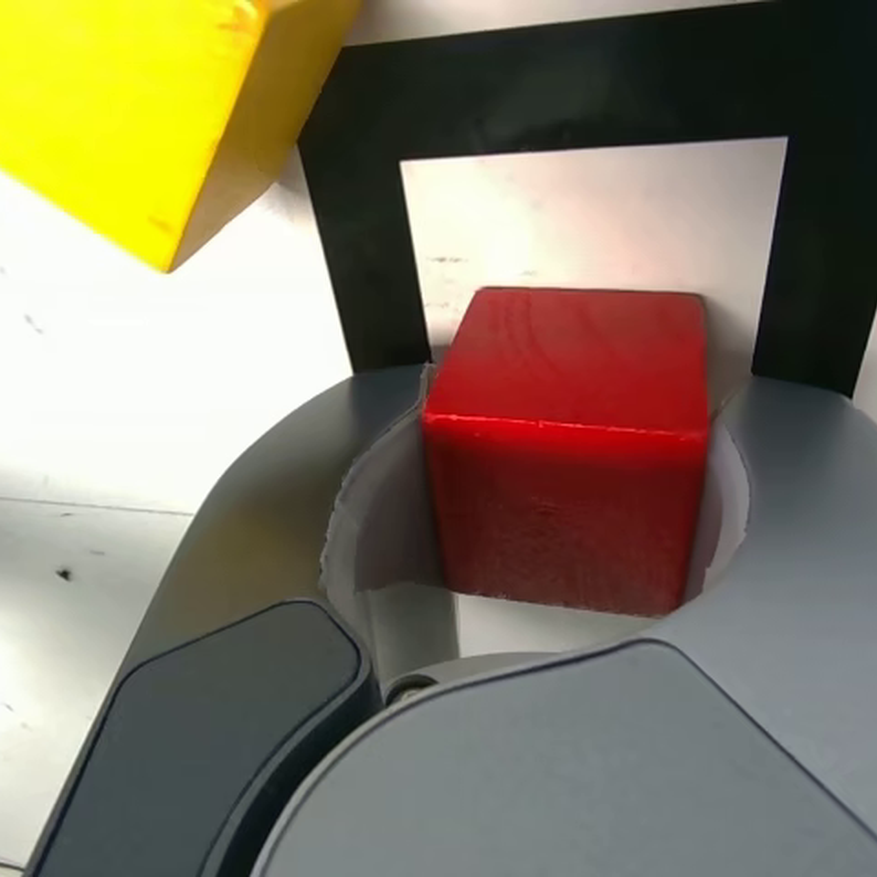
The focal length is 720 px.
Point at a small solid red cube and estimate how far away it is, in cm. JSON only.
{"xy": [567, 406], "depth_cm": 10.1}
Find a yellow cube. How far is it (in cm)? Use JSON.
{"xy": [148, 114], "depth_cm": 8.4}
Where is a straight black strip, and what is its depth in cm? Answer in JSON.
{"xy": [697, 73], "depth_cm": 10.4}
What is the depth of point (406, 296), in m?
0.14
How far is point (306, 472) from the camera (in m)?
0.09
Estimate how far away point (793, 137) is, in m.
0.11
